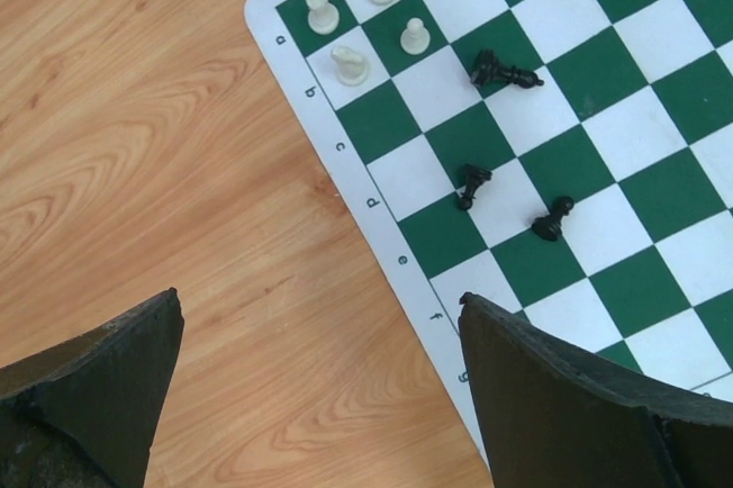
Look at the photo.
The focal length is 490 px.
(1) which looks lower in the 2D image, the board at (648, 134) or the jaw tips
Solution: In the 2D image, the jaw tips appear lower than the board at (648, 134).
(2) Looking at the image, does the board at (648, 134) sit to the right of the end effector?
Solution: yes
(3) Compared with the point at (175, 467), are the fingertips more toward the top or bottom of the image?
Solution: The fingertips are nearer the top of the image than the point at (175, 467).
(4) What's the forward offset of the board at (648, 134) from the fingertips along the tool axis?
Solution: 12.3 cm.
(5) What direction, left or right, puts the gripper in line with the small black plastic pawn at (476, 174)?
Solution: Right, as far as I can tell.
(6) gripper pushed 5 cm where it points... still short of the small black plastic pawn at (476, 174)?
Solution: yes
